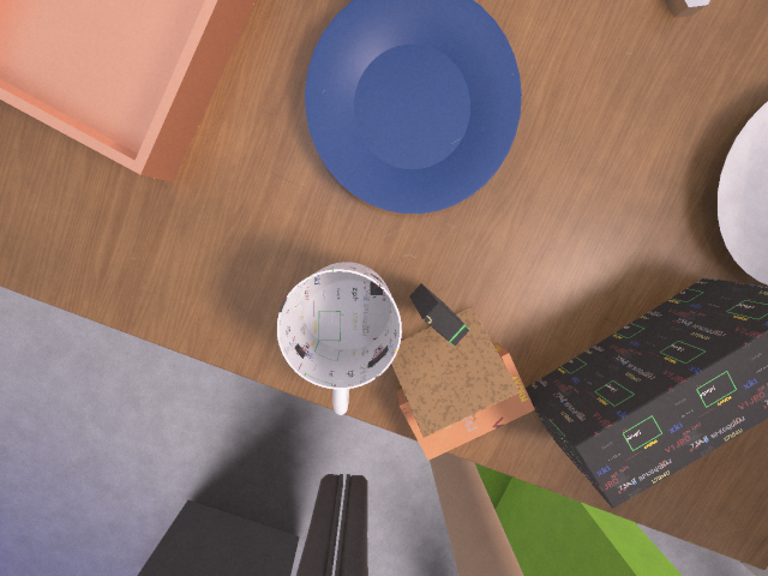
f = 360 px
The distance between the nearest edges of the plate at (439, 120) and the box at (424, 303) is 58 millimetres.
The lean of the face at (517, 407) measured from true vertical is 90°.
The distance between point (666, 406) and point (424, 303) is 176 millimetres.
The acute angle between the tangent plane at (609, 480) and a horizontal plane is 0°.
